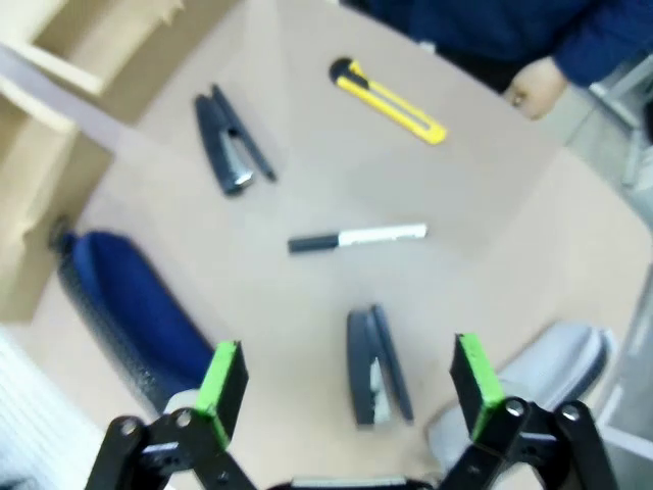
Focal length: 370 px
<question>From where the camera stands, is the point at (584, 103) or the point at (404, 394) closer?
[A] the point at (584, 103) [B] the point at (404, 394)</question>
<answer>[B] the point at (404, 394)</answer>
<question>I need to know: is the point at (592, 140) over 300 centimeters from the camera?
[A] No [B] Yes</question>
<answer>[A] No</answer>
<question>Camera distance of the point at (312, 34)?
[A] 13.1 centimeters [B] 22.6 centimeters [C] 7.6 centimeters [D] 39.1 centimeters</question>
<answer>[D] 39.1 centimeters</answer>
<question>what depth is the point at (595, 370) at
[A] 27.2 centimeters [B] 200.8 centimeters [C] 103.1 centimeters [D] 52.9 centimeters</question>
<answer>[A] 27.2 centimeters</answer>
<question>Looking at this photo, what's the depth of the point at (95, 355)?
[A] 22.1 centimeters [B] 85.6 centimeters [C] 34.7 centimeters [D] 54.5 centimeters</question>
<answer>[C] 34.7 centimeters</answer>
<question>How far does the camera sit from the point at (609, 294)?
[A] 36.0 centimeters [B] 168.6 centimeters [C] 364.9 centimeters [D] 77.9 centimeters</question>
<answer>[A] 36.0 centimeters</answer>
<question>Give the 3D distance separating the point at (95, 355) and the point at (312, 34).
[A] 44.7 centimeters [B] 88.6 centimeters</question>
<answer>[A] 44.7 centimeters</answer>
